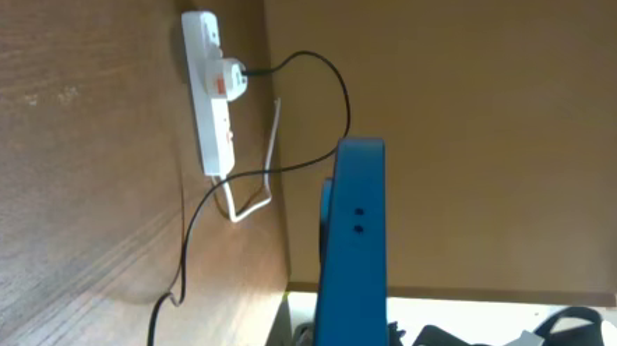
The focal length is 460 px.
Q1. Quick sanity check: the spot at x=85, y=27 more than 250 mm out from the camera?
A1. yes

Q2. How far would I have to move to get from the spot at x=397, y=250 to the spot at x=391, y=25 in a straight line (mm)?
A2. 483

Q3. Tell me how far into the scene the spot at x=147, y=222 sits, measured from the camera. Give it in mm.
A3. 477

